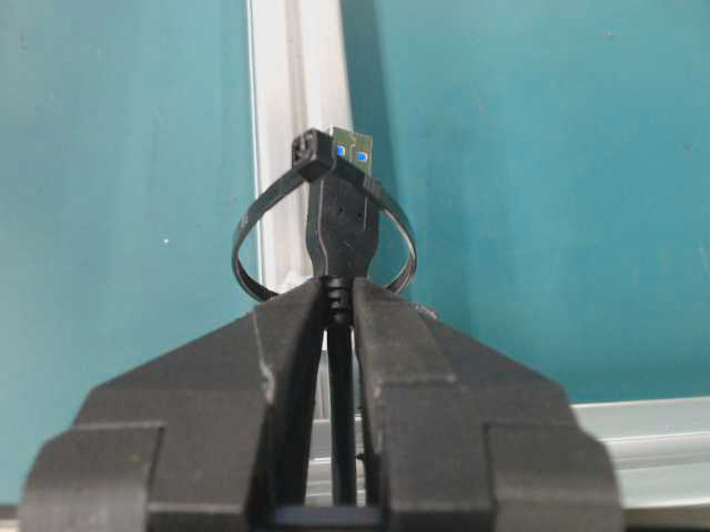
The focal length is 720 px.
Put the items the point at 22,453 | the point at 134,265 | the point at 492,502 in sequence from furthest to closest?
the point at 134,265 → the point at 22,453 → the point at 492,502

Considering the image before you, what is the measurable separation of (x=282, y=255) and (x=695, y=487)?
0.13 metres

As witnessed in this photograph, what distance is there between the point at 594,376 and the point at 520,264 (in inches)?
1.73

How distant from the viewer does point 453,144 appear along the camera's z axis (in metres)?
0.26

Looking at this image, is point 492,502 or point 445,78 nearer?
point 492,502

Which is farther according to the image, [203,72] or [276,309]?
[203,72]

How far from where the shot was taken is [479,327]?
0.23 meters

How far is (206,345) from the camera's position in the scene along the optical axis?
0.10 metres

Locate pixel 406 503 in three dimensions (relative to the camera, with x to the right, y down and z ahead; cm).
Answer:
(0.5, 2.0, 6.4)

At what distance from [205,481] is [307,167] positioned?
0.298 feet

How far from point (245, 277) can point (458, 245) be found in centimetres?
9.0

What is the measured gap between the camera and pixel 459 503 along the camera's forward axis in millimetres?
64

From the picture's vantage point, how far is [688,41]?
1.005 feet

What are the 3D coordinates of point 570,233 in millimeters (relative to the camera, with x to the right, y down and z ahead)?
(78, -15, 255)

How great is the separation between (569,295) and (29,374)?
171 mm

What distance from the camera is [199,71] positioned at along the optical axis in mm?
253

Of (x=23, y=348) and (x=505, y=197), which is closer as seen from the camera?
(x=23, y=348)

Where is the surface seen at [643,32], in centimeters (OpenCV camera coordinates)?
(12.4, -10.3, 30.4)

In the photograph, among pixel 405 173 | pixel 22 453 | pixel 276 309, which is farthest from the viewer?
pixel 405 173

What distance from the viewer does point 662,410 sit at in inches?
8.06

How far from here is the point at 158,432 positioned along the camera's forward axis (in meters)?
0.07

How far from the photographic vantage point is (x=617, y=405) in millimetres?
203

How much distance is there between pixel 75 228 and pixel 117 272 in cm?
1.9
